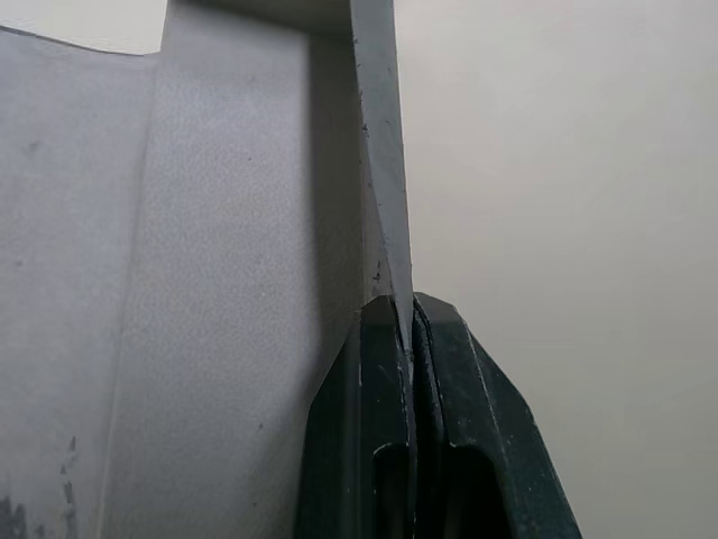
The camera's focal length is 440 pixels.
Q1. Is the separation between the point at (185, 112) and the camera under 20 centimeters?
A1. yes

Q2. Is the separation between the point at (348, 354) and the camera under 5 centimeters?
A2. no

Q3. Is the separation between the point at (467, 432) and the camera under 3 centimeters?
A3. no

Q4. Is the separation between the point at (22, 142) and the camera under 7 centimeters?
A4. no

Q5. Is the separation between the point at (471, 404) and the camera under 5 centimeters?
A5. no

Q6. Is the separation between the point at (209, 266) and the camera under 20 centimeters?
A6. yes

